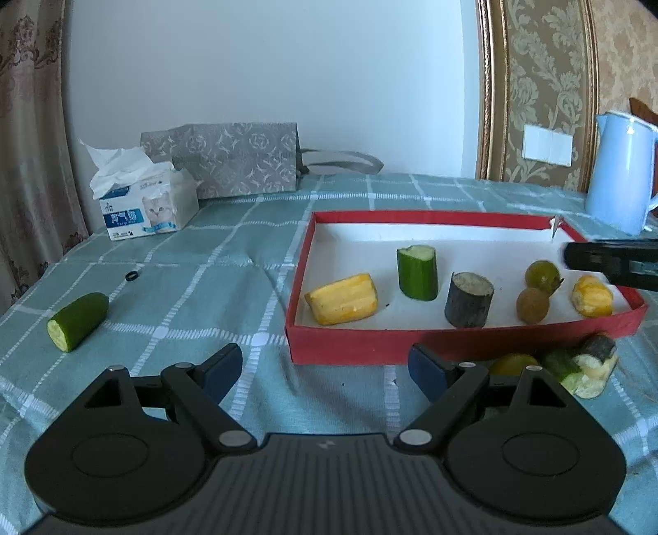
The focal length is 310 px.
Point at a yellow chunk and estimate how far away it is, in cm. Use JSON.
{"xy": [346, 299], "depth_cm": 21.6}
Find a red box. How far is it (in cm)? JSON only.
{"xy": [341, 344], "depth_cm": 17.7}
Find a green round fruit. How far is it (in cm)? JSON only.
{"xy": [542, 275], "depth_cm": 22.3}
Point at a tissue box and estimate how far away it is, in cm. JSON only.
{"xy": [156, 205], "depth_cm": 36.8}
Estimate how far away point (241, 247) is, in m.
0.34
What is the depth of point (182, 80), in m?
0.65
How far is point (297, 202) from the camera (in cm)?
46.5
